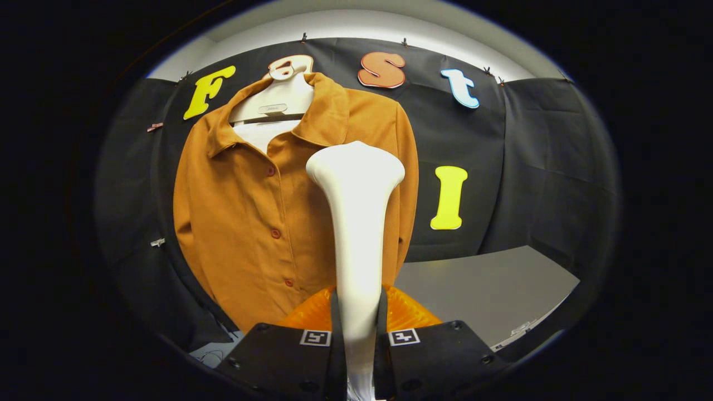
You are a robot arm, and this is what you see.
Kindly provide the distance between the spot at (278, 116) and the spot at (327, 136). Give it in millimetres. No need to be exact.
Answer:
99
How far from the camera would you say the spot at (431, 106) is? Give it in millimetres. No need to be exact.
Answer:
600
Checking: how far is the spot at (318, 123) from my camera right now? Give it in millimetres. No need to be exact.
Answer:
195
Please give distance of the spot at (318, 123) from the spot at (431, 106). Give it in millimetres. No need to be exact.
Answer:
644
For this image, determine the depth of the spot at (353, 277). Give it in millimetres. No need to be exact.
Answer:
110
